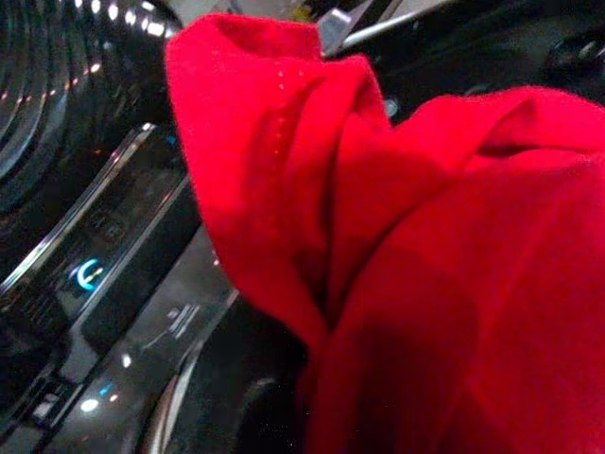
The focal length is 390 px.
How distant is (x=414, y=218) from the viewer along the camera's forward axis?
0.192 ft

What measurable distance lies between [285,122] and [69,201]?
40.9cm

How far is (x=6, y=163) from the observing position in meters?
0.386

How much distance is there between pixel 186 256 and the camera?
0.431 metres

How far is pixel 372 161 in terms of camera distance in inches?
2.42

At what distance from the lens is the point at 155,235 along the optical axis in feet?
1.333

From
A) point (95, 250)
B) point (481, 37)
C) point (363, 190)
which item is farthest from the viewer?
point (95, 250)

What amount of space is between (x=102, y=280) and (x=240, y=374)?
1.248 feet

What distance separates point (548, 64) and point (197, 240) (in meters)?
0.360

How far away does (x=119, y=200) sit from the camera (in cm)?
40.2

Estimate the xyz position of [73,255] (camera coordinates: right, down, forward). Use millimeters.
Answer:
(-236, 28, 387)

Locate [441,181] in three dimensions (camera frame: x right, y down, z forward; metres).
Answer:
(0.022, -0.007, 0.061)

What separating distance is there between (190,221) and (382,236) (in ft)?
1.285

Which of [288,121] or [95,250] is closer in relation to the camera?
[288,121]

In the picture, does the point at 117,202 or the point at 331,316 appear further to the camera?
the point at 117,202

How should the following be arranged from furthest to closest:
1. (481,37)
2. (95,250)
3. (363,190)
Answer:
(95,250) → (481,37) → (363,190)

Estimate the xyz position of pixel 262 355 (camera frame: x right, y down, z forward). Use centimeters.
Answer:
(-0.7, 2.2, 6.5)

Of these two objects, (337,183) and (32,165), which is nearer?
(337,183)

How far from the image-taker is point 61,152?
1.307ft

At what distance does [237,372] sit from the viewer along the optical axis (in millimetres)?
63

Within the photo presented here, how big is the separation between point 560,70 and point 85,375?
0.467 m

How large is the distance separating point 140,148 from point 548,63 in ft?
1.234

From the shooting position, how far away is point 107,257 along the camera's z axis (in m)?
0.392
